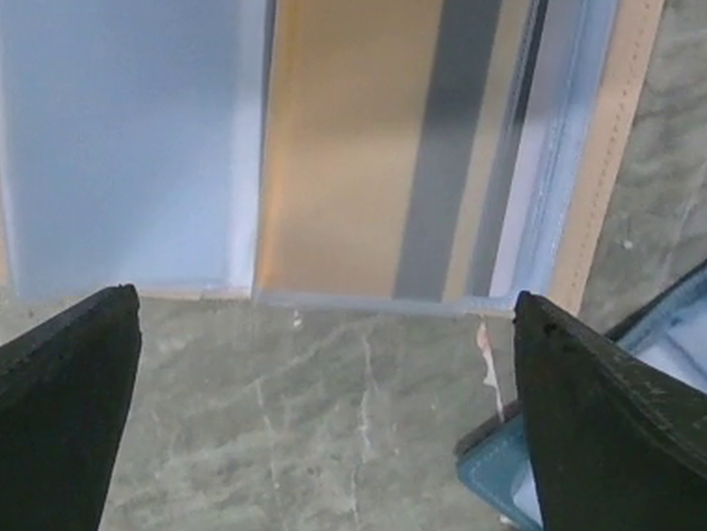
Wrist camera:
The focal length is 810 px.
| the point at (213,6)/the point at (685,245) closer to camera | the point at (213,6) |
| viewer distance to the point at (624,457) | 89 mm |
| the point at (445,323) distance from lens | 227 mm |
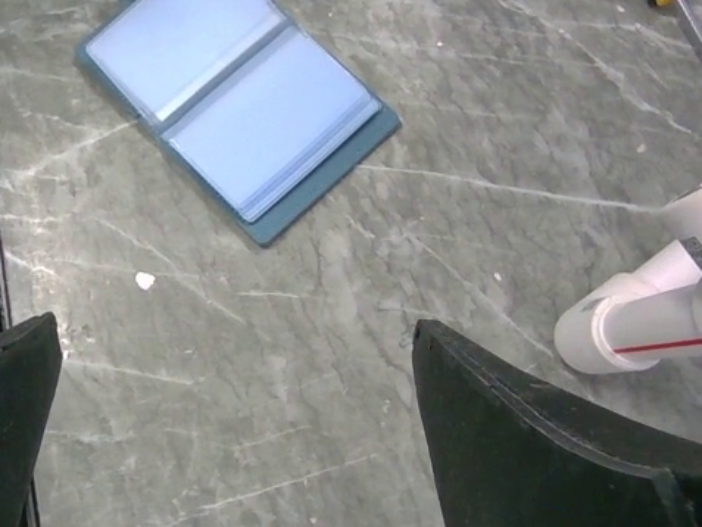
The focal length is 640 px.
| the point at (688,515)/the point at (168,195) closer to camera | the point at (688,515) |
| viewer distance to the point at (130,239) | 326 mm |
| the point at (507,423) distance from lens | 97 mm |
